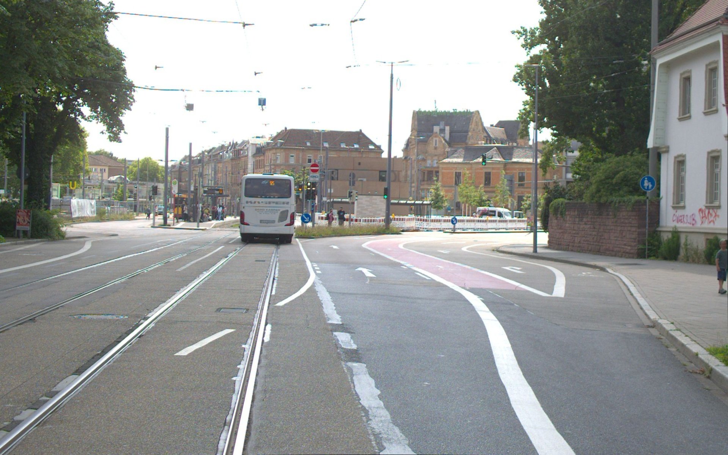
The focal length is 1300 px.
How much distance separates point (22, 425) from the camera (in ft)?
29.8

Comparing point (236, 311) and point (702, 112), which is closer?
point (236, 311)

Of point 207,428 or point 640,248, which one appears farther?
point 640,248

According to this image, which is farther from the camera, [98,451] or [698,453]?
[698,453]

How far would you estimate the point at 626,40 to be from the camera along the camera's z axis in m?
62.1

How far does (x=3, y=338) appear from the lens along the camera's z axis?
568 inches

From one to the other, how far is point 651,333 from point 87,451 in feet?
43.5

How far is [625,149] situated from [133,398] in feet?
184

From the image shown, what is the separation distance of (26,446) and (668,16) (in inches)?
1884

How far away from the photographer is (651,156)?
183ft

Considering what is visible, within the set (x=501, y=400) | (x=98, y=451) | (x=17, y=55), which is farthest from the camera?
(x=17, y=55)

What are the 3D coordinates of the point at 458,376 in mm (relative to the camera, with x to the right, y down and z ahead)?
(963, 1509, 12839)

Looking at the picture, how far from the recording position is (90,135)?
59319mm

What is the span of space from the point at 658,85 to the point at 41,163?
29159 millimetres

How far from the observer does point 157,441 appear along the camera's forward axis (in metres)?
8.63

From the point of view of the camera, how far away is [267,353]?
45.7ft

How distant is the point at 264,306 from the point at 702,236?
29.8 m

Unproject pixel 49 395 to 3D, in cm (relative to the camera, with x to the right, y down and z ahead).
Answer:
(-252, 138, 1050)

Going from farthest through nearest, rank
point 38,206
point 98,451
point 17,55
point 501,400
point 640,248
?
point 38,206
point 640,248
point 17,55
point 501,400
point 98,451

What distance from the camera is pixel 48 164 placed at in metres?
60.5

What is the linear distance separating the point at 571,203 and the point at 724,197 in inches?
791

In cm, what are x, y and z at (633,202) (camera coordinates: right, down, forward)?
(1112, -82, 5307)

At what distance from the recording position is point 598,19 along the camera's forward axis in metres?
60.7
